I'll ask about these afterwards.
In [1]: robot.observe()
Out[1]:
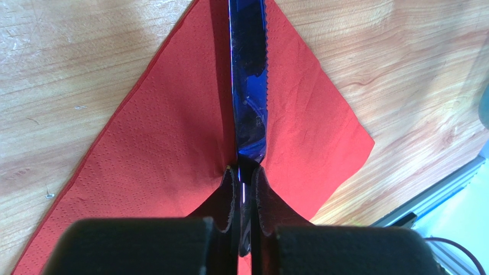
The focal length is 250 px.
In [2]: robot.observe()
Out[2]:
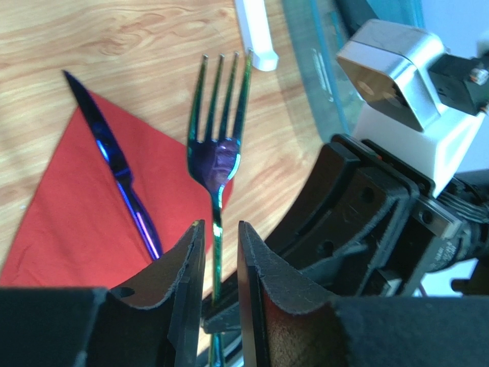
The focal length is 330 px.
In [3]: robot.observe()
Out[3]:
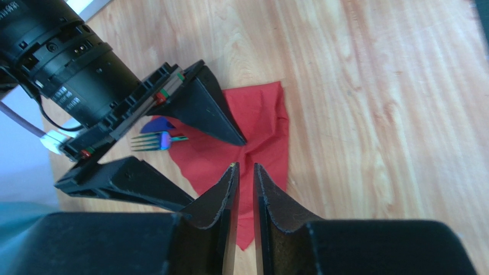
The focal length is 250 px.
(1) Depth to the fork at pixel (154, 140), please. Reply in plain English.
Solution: In camera coordinates, the fork at pixel (154, 140) has a depth of 32.4 centimetres.
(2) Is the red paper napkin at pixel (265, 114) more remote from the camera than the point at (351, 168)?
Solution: yes
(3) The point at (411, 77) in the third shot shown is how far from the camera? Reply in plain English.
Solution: The range from the camera to the point at (411, 77) in the third shot shown is 16.9 centimetres.
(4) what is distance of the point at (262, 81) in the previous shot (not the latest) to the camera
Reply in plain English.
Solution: The distance between the camera and the point at (262, 81) in the previous shot (not the latest) comes out to 44.0 centimetres.
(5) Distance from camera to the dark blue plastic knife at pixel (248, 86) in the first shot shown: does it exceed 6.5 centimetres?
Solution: yes
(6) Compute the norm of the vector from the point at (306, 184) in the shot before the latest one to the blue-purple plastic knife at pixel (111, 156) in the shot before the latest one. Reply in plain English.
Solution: The estimated distance from the blue-purple plastic knife at pixel (111, 156) in the shot before the latest one to the point at (306, 184) in the shot before the latest one is 21.3 centimetres.
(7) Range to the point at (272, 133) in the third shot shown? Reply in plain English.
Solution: The distance between the camera and the point at (272, 133) in the third shot shown comes out to 22.5 centimetres.
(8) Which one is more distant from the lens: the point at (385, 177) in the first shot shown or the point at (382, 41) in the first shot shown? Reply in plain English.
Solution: Looking at the point at (385, 177) in the first shot shown and the point at (382, 41) in the first shot shown, the one further back is the point at (385, 177) in the first shot shown.
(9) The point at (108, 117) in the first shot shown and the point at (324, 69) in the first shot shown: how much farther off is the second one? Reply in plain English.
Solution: From the camera, the point at (324, 69) in the first shot shown is more distant than the point at (108, 117) in the first shot shown by 4.5 centimetres.
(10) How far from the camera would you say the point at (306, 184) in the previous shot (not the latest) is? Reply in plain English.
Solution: By my estimate, the point at (306, 184) in the previous shot (not the latest) is 18.4 centimetres from the camera.
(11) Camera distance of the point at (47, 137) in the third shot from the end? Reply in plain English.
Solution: In camera coordinates, the point at (47, 137) in the third shot from the end has a depth of 9.4 centimetres.
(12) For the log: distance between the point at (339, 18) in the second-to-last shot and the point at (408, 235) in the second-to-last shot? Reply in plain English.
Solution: A straight line from the point at (339, 18) in the second-to-last shot to the point at (408, 235) in the second-to-last shot would be 45.8 centimetres long.
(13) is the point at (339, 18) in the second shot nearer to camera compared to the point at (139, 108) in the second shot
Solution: no
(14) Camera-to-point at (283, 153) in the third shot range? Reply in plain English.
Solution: The depth of the point at (283, 153) in the third shot is 22.4 centimetres.
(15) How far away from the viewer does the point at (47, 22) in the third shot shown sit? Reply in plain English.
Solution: By my estimate, the point at (47, 22) in the third shot shown is 15.5 centimetres from the camera.
